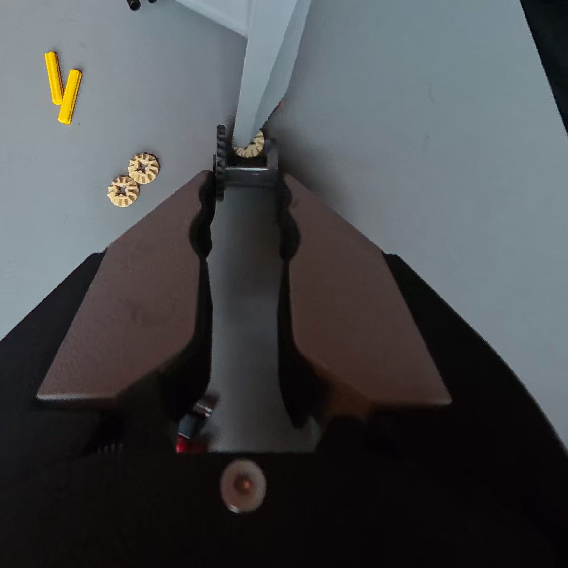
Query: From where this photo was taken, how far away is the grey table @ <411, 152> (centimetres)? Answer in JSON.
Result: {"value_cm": 15.9}
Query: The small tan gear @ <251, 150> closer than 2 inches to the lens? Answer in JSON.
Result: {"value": false}
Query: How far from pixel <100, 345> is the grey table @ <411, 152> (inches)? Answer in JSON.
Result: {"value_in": 5.5}
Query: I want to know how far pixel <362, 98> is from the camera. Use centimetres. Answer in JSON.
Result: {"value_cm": 15.6}
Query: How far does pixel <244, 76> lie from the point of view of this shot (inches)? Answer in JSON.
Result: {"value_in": 4.4}
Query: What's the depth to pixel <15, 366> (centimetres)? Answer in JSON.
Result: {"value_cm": 6.8}
